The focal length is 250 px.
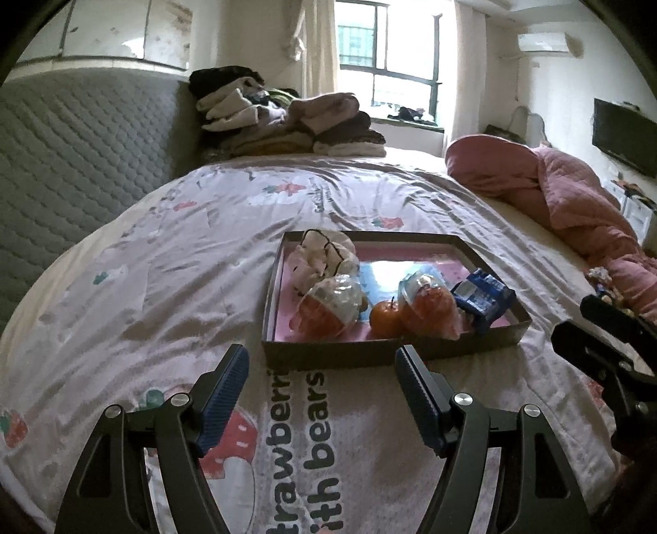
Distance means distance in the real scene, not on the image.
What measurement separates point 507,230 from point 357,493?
0.608 metres

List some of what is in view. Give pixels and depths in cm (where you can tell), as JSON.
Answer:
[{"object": "shallow brown cardboard tray", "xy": [472, 345], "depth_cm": 22.5}, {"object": "rolled pink quilt", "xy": [554, 193]}, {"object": "grey quilted headboard", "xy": [81, 144]}, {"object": "white cloth pouch", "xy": [324, 255], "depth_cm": 30.5}, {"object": "blue snack packet", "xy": [485, 300], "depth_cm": 22.1}, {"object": "loose tangerine", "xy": [384, 318], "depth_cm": 24.1}]

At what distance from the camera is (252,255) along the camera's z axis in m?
0.376

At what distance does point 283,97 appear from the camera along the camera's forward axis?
1.456m

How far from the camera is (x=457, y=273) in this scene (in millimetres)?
352

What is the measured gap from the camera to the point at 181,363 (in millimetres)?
215

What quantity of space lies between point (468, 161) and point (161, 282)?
1.006 meters

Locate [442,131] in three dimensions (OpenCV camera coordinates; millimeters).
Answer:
(1421, -1813, 2423)

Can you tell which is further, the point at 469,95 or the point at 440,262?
the point at 469,95

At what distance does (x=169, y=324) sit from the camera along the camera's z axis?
256 millimetres

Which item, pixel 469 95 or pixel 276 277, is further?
pixel 469 95

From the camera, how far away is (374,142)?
118.0 centimetres

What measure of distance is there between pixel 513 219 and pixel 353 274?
0.657 metres

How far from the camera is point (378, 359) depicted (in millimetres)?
221

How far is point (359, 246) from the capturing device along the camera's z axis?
0.403m

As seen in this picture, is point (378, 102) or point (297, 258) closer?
point (297, 258)

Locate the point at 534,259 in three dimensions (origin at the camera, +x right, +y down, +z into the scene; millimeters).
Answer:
(434, -46, 390)

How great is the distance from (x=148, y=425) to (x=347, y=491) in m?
0.145
